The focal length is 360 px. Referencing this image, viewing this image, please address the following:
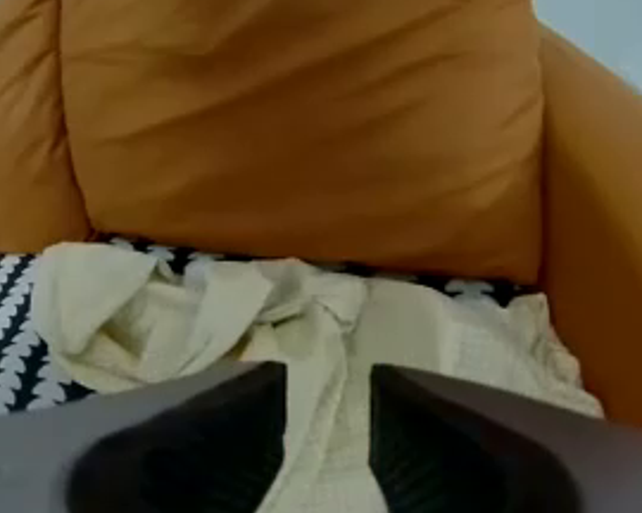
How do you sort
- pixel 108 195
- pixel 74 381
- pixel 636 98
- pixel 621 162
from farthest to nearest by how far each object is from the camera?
pixel 108 195 > pixel 74 381 > pixel 636 98 > pixel 621 162

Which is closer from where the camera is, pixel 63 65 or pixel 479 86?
pixel 479 86

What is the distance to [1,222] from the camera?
15.21 inches

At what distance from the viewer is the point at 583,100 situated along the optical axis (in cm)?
21.4

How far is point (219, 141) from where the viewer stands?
0.28m

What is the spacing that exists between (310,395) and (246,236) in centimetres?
15.0

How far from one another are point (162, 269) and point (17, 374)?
0.681ft

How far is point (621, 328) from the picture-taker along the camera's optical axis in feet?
0.55

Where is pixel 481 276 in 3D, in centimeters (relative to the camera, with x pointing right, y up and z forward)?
(13.1, -1.9, 28.2)

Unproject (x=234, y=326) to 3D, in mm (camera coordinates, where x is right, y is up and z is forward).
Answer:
(-62, -52, 260)

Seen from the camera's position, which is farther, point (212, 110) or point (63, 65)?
point (63, 65)

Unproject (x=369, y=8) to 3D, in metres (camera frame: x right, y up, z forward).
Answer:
(0.035, 0.179, 0.219)

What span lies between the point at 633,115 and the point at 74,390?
20.16 inches

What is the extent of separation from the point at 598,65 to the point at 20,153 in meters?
0.62

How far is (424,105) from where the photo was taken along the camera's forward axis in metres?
0.23

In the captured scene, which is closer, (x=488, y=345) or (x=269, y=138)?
(x=488, y=345)

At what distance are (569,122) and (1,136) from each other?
57.6cm

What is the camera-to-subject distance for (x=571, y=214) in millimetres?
214

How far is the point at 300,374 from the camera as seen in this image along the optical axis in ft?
0.80

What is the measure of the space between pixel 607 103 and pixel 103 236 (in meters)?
0.55

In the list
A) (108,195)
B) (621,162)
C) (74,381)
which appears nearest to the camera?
(621,162)

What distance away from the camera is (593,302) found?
197mm

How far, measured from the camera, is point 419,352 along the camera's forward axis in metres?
0.24
